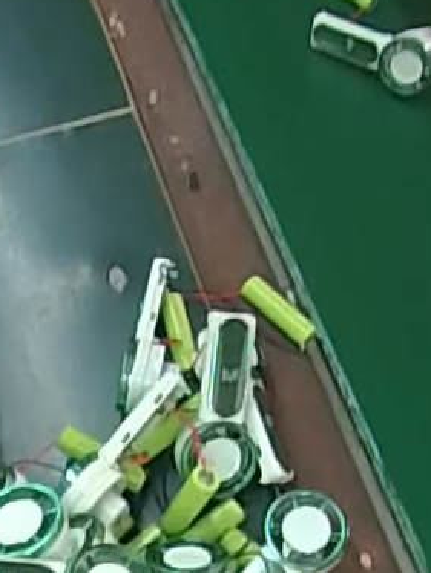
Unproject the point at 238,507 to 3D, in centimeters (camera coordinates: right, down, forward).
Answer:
(1.2, 11.4, 47.4)

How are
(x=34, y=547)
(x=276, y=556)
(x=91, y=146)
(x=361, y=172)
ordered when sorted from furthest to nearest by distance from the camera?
(x=361, y=172), (x=91, y=146), (x=276, y=556), (x=34, y=547)

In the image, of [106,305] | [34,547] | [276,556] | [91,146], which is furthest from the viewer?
[91,146]

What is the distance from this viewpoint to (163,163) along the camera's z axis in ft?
2.011

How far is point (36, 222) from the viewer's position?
23.25 inches

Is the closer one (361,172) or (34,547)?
(34,547)

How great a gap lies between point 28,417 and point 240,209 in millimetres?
189

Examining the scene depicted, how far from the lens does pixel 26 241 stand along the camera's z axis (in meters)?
0.583

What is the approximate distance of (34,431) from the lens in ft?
1.774

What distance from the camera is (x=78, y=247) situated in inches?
22.82

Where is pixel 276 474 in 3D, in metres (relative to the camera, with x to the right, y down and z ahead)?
(0.032, 0.097, 0.474)

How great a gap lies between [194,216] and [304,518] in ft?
0.720

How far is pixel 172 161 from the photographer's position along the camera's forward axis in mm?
614

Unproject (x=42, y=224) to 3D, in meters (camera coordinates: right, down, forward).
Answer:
(-0.110, -0.039, 0.590)

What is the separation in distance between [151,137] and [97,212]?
0.229 feet

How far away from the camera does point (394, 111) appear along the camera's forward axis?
2.139ft

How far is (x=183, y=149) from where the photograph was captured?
619 mm

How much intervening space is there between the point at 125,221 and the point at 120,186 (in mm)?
28

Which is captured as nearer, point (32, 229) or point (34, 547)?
point (34, 547)

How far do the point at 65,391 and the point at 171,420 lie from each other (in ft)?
0.252

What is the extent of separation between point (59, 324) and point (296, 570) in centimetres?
20.7

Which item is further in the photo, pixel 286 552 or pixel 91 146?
pixel 91 146

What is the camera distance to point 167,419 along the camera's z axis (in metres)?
0.486
